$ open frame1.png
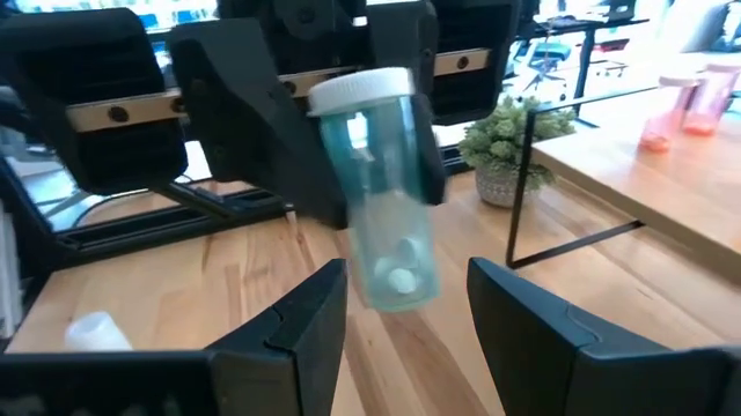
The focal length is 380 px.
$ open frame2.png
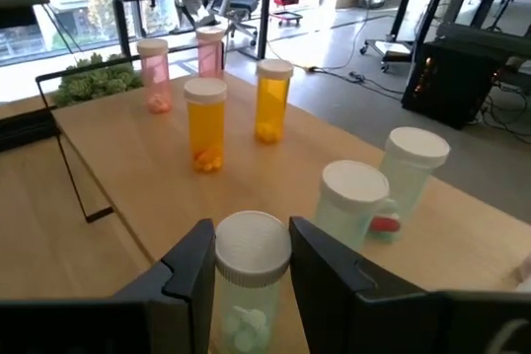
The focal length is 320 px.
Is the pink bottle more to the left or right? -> left
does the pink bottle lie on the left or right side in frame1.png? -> right
